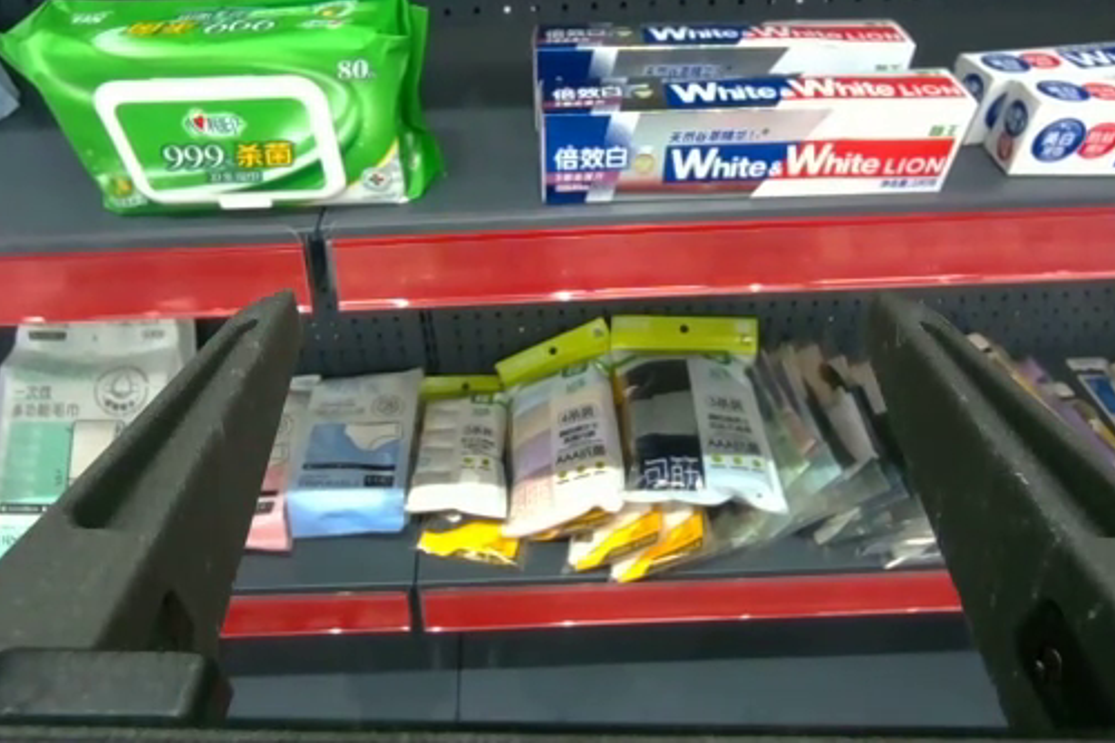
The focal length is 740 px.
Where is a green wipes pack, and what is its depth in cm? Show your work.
Position in the image: (235, 103)
Endpoints: (50, 107), (418, 93)
Size in pixels = sqrt((418 - 50)^2 + (107 - 93)^2) = 368 px
Actual size: about 18.7 cm
Depth = focal length * actual size / size in pixels = 740 * 18.7 / 368 = 37.6 cm
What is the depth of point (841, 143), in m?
0.393
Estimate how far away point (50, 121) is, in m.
0.525
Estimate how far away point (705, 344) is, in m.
0.777
